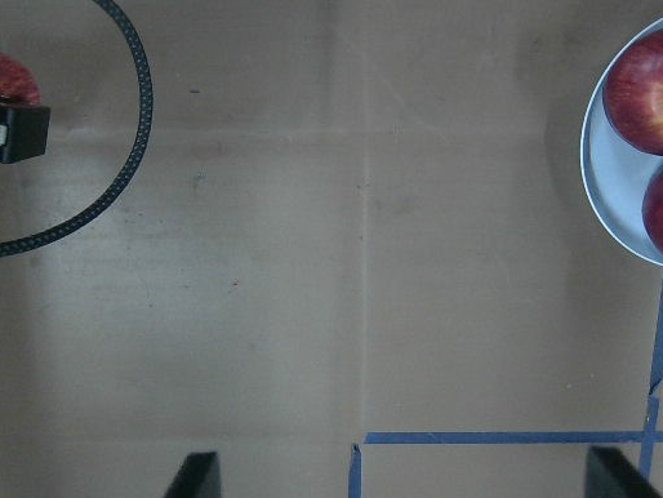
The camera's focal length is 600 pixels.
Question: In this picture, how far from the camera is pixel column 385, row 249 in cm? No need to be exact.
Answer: 44 cm.

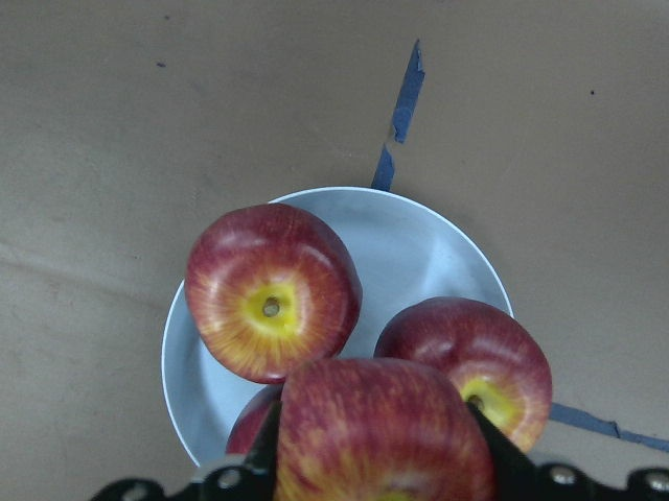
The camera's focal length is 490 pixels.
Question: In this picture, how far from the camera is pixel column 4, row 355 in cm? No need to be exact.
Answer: 26 cm.

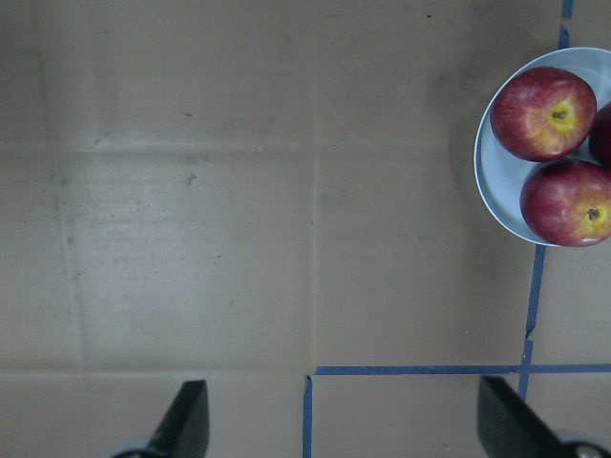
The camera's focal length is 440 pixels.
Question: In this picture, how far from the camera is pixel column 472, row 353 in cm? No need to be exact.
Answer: 48 cm.

